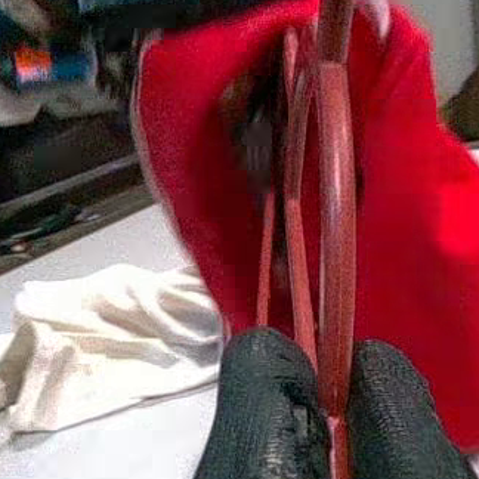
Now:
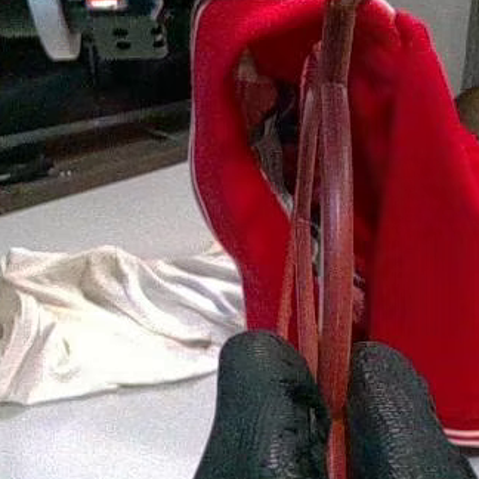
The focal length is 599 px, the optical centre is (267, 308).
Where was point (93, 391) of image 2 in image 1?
[117, 407]
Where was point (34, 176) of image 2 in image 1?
[64, 225]
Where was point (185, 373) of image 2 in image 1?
[205, 376]
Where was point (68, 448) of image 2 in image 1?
[95, 466]
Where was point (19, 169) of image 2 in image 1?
[49, 221]
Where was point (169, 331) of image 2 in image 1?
[186, 338]
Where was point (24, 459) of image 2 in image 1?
out of view
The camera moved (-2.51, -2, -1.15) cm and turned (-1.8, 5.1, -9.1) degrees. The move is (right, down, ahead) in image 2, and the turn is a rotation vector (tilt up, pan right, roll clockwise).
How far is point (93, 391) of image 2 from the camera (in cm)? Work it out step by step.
Match in image 1: (117, 407)
Lens distortion: small
Without the rotation = (117, 407) rotated by (1.8, -5.1, 9.1) degrees = (47, 361)
Shift in x = 47 − 93 = -46 px
Pixels from centre = 47 − 267 = -220 px
Depth = (focal length × move right − pixels from centre × move ahead) / shift = (599 × (-2.51) − (-220) × (-1.15)) / (-46) = (-1503.49 − 253) / (-46) = -1756.49 / (-46) = 38.2 cm
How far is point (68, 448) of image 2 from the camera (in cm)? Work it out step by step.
Match in image 1: (95, 466)
Lens distortion: small
Without the rotation = (95, 466) rotated by (1.8, -5.1, 9.1) degrees = (15, 417)
Shift in x = 15 − 68 = -53 px
Pixels from centre = 15 − 267 = -252 px
Depth = (focal length × move right − pixels from centre × move ahead) / shift = (599 × (-2.51) − (-252) × (-1.15)) / (-53) = (-1503.49 − 289.8) / (-53) = -1793.29 / (-53) = 33.8 cm
